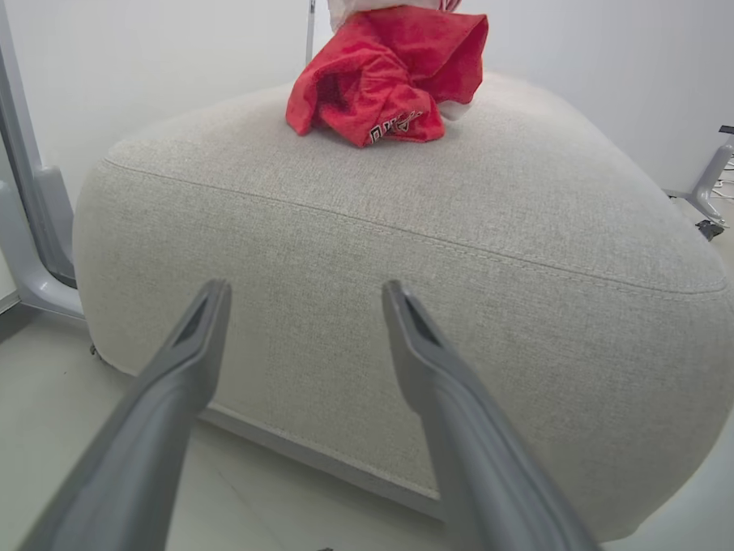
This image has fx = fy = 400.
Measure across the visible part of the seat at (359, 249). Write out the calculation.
Physical size ≈ 50.8 cm
Endpoints: (116, 146), (733, 408)
Apparent size = sqrt((733 - 116)^2 + (408 - 146)^2) = 670 px
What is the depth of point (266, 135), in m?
0.348
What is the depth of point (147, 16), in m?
0.672
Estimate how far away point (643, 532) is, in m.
0.419
